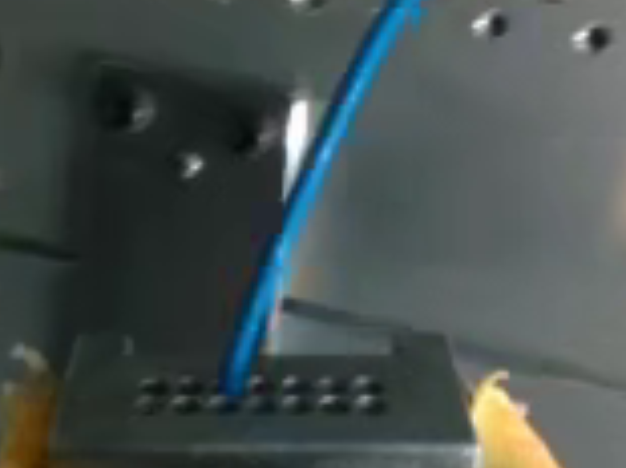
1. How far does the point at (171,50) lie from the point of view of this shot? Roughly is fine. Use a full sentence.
The point at (171,50) appears at a camera distance of 274 mm.
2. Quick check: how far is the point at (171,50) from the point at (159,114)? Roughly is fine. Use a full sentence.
The point at (171,50) and the point at (159,114) are 15 mm apart.
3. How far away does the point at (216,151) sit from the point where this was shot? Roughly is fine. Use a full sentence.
In camera coordinates, the point at (216,151) has a depth of 271 mm.
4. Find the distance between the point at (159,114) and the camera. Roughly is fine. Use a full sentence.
The point at (159,114) has a depth from the camera of 272 mm.
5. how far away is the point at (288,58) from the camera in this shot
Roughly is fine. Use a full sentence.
The camera is separated from the point at (288,58) by 267 mm.
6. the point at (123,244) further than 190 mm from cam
Yes
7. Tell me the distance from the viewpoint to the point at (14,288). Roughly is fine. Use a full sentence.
The distance between the lens and the point at (14,288) is 298 mm.
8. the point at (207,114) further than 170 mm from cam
Yes
